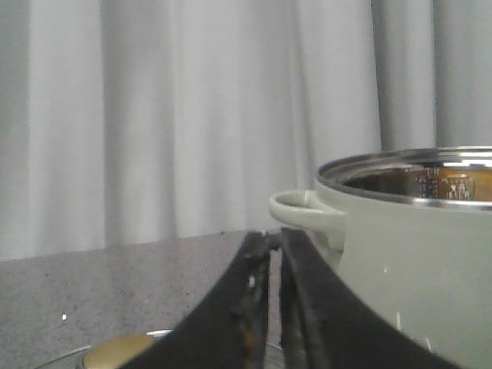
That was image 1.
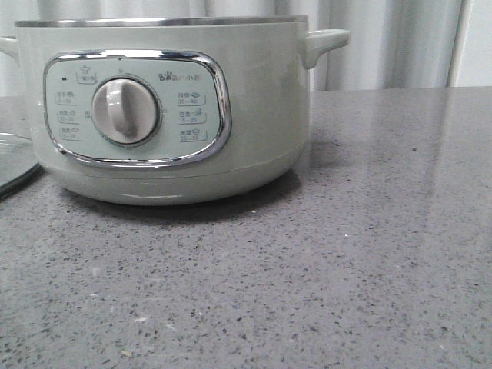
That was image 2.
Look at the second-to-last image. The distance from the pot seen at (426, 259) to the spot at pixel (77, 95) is 0.538 metres.
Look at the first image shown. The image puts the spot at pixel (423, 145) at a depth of 0.767 metres.
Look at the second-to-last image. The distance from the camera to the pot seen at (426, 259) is 0.251 metres.
